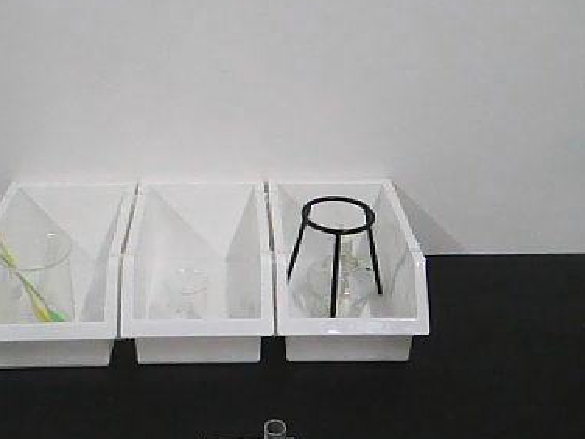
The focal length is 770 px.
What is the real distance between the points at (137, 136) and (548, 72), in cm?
49.9
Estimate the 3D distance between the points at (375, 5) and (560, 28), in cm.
22.3
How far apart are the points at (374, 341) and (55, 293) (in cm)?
38.0
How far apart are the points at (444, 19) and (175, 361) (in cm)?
48.9
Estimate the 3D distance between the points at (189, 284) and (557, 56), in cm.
51.7
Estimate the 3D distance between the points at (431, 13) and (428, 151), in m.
0.169
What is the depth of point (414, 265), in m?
0.801
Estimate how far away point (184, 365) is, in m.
0.803
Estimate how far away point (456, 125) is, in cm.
93.1
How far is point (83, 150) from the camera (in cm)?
93.3
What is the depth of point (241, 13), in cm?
87.2
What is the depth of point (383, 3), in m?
0.872
